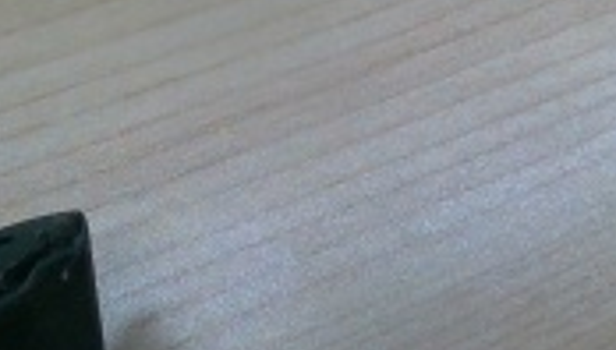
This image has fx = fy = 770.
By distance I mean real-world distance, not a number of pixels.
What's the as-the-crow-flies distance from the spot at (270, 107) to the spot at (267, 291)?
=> Roughly 3.0 cm in a straight line.
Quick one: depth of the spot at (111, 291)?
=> I'd say 10.5 cm.
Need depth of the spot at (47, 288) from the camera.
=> The depth is 7.7 cm.
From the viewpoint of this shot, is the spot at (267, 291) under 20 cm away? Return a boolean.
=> True
